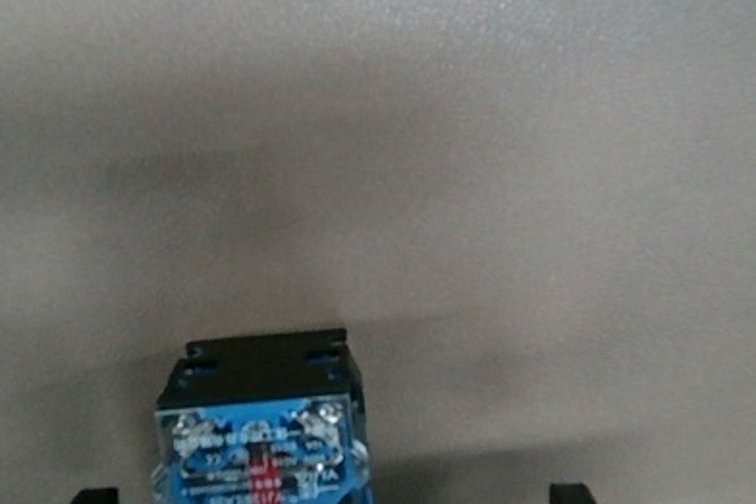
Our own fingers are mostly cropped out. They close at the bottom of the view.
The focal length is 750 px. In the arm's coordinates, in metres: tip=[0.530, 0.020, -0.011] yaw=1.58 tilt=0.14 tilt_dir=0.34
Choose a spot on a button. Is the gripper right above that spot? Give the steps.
Button: at (261, 487)
Spot straight below the gripper: (335, 500)
Error right in the picture ≈ -0.012 m
Error up in the picture ≈ 0.025 m
Picture right, in the arm's axes = (cos(yaw), sin(yaw)) = (cos(1.58), sin(1.58)) = (-0.009, 1.000)
Picture up, in the arm's axes = (-sin(yaw), cos(yaw)) = (-1.000, -0.009)
Move = error right × picture right + error up × picture up = -0.012 × (-0.009, 1.000) + 0.025 × (-1.000, -0.009) = (-0.025, -0.012) m
Goal = tip + move = (0.530, 0.020) + (-0.025, -0.012) = (0.505, 0.008) m
Distance to move = √((-0.025)² + (-0.012)²) = 0.028 m
Lined up (within 0.02 m)? 0.028 ≥ 0.02, so no
